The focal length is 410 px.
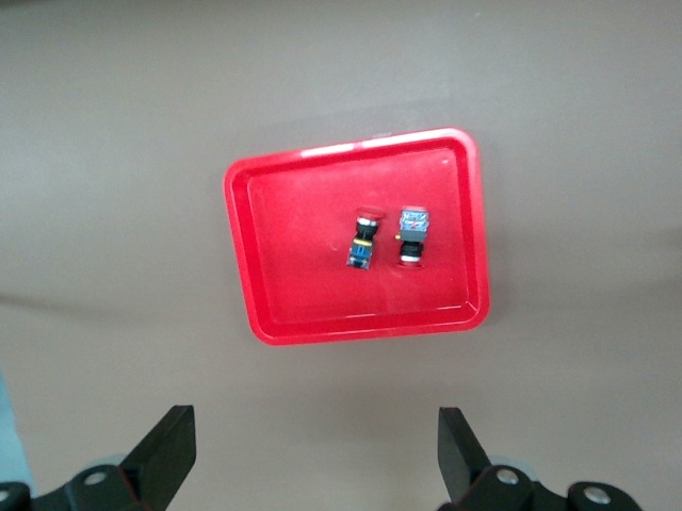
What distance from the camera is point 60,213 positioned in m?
0.621

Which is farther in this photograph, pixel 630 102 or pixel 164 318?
pixel 164 318

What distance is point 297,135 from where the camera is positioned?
1.814 ft

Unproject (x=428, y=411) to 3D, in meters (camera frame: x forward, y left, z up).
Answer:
(0.613, -0.126, -0.226)

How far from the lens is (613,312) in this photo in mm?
549

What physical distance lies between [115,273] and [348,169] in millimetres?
392

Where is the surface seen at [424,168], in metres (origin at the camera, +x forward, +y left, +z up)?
(0.540, -0.105, 0.120)

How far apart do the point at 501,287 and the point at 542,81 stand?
0.871 feet

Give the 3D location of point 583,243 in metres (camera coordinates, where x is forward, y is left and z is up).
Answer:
(0.535, -0.312, 0.022)

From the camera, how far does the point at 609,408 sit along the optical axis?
22.72 inches

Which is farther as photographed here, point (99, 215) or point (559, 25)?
point (99, 215)

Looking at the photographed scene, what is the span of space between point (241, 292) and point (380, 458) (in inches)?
13.23

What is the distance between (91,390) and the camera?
683 millimetres

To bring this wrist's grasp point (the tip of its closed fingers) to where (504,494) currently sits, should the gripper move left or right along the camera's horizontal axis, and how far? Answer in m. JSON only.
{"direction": "right", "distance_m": 0.048}

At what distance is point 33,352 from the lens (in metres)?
0.681

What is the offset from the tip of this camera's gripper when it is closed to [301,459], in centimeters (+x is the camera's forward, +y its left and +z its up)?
(49.5, 5.9, -25.8)

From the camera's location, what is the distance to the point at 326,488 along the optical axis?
2.181ft

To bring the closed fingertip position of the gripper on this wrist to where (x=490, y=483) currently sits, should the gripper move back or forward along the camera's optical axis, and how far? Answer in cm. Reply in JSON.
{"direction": "back", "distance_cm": 6.2}

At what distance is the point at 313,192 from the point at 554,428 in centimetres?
48.4

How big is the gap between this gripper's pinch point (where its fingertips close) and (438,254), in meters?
0.426

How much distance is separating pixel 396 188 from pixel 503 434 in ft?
1.292

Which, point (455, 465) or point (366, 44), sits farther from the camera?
point (366, 44)

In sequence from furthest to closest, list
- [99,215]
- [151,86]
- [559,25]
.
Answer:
[99,215]
[151,86]
[559,25]

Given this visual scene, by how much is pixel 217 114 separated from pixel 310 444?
51.3 cm

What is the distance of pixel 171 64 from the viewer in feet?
1.817

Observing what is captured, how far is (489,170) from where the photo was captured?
1.744ft

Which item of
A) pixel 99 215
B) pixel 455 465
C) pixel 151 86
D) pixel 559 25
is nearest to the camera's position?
pixel 455 465
